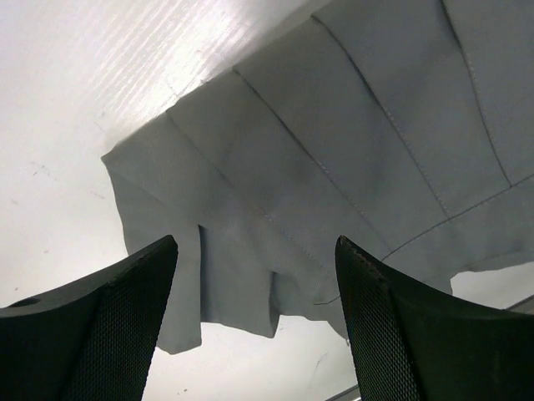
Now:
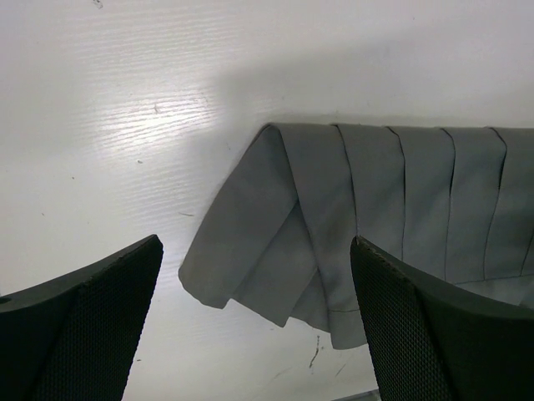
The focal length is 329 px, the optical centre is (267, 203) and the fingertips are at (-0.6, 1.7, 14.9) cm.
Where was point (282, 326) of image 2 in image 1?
[271, 336]
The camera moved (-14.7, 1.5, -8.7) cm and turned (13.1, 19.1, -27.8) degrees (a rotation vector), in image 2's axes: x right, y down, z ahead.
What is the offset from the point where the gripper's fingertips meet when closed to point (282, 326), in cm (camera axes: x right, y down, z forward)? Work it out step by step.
Same point in image 1: (271, 336)
Lens distortion: small
Without the rotation = (271, 336) rotated by (-13.1, -19.1, 27.8) degrees = (53, 403)
Parallax in x = 53 − 282 = -229 px
Pixels from centre = 53 − 267 = -214 px
Depth = (focal length × move right − pixels from centre × move ahead) / parallax = (329 × (-14.7) − (-214) × (-8.7)) / (-229) = (-4836.3 − 1861.8) / (-229) = -6698.1 / (-229) = 29.2 cm
Right of the camera = (x − centre x) × depth / focal length = (282 − 267) × 29.2 / 329 = 1.3 cm
Down from the camera = (y − centre y) × depth / focal length = (326 − 203) × 29.2 / 329 = 10.9 cm
Offset = (right, down, depth) − fingertips = (1.3, 10.9, 29.2) − (-0.6, 1.7, 14.9) = (1.9, 9.2, 14.3) cm
Would closing now pinch that exact spot? no
